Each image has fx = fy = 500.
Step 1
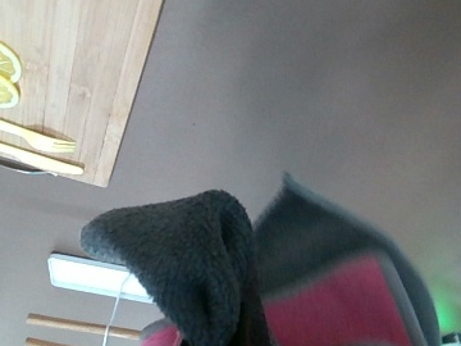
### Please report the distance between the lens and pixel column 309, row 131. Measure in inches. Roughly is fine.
21 inches

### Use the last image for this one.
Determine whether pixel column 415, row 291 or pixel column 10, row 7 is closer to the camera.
pixel column 415, row 291

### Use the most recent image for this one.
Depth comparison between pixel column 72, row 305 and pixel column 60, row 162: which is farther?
pixel column 72, row 305

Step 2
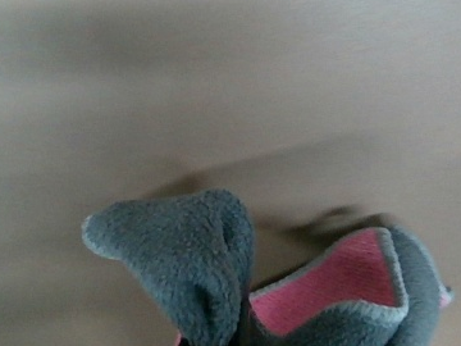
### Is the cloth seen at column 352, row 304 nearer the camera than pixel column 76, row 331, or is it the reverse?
the cloth seen at column 352, row 304

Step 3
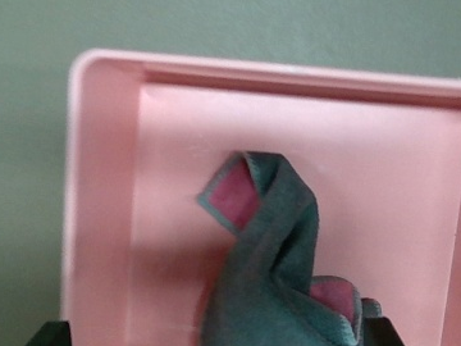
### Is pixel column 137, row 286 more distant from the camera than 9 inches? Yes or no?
yes

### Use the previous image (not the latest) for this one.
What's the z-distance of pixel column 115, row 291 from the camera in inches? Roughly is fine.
10 inches

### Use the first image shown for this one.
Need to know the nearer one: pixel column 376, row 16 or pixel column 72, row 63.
pixel column 376, row 16

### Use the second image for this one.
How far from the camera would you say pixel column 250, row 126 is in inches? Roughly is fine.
9 inches

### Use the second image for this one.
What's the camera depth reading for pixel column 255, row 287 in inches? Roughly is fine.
9 inches

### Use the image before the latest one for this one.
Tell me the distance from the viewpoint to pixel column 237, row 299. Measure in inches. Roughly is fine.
5 inches

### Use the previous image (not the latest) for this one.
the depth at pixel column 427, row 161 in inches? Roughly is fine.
9 inches

